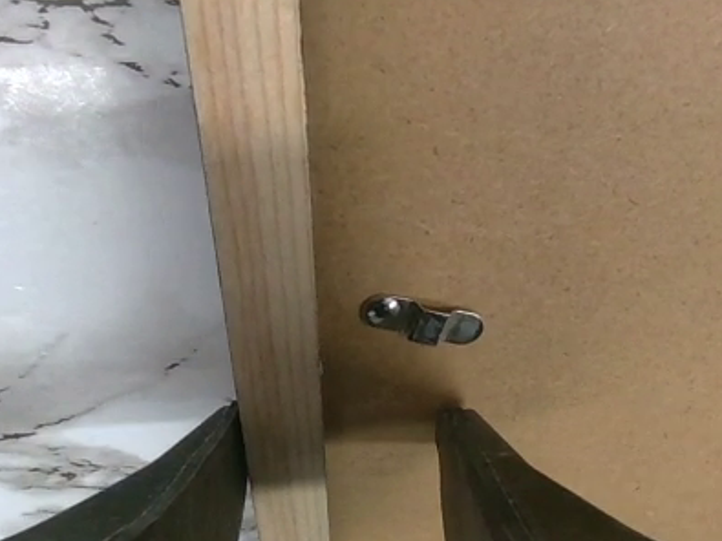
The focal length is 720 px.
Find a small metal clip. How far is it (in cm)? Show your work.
Position in the image: (426, 326)
Endpoints: (360, 309), (480, 335)
Apparent size = √((480 − 360)² + (335 − 309)²) = 123 px
True size ≈ 2.5 cm
Distance from the camera = focal length × true size / apparent size = 720 × 2.5 / 123 = 14.6 cm
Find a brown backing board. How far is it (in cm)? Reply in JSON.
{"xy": [638, 125], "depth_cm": 12.1}
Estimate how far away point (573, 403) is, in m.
0.158
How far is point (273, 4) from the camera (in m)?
0.092
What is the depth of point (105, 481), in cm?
16.4
